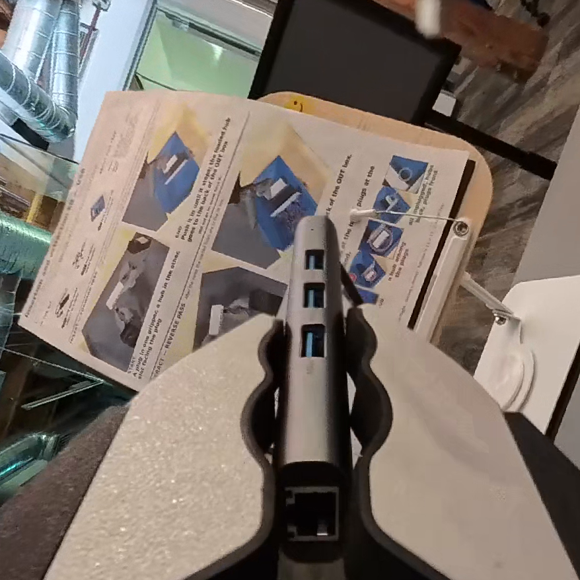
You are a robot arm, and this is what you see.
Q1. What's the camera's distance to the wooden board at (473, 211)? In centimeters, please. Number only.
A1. 43.4

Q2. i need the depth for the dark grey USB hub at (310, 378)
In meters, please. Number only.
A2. 0.108

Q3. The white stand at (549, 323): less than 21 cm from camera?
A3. no

